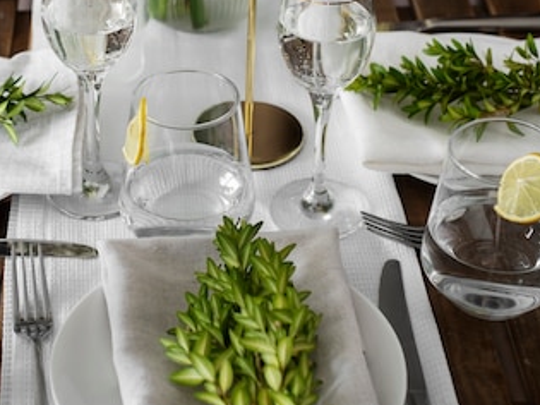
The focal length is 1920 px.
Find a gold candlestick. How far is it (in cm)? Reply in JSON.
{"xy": [259, 117], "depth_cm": 147.0}
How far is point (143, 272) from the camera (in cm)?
121.1
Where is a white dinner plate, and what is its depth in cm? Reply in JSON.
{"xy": [102, 386], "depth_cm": 117.2}
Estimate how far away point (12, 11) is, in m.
1.603
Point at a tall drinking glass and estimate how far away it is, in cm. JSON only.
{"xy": [90, 28], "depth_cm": 133.0}
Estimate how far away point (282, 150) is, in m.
1.428
